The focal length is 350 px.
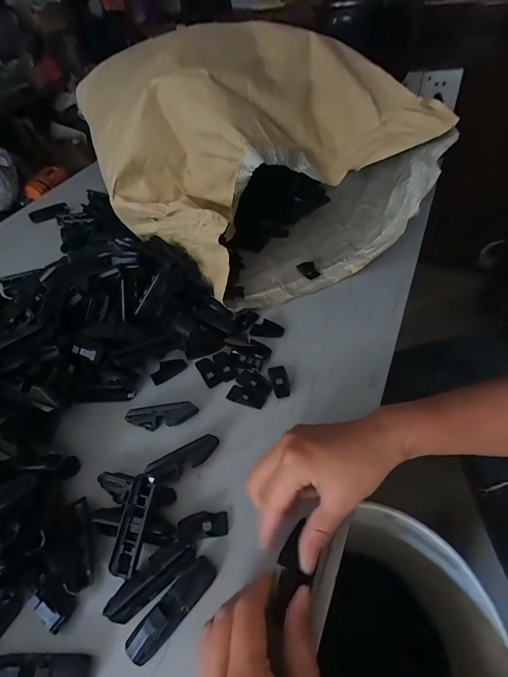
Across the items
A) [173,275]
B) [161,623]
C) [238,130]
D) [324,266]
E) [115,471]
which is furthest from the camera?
[324,266]

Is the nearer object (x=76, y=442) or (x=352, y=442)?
(x=352, y=442)

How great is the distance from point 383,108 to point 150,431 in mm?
470

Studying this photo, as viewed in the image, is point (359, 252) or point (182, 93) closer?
point (182, 93)

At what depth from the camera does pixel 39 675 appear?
23.1cm

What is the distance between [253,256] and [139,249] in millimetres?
167

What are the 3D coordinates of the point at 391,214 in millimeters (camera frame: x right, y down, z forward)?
(192, -174, 492)

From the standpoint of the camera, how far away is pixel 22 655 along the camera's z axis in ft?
0.824

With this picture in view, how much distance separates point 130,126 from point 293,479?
1.494 ft

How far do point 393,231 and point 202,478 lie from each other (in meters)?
0.395

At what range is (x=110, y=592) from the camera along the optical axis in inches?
10.92

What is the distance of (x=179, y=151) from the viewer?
46.6 cm

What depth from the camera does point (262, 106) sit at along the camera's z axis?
0.417m

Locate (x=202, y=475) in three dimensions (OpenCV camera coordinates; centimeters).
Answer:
(-4.8, 12.8, 33.0)

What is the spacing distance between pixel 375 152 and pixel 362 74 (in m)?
0.115

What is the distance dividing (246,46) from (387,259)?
318 mm

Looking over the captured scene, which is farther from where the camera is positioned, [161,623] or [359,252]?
[359,252]

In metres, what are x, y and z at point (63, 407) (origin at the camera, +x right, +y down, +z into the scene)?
(-0.190, 0.069, 0.352)

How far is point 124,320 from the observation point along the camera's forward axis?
0.427 metres

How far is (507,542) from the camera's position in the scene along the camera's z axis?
0.386 m

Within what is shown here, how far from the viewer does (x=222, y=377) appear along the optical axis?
39.9 cm

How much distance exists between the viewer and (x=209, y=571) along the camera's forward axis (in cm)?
27.1

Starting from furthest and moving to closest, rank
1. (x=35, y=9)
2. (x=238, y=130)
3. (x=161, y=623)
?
(x=35, y=9) > (x=238, y=130) > (x=161, y=623)
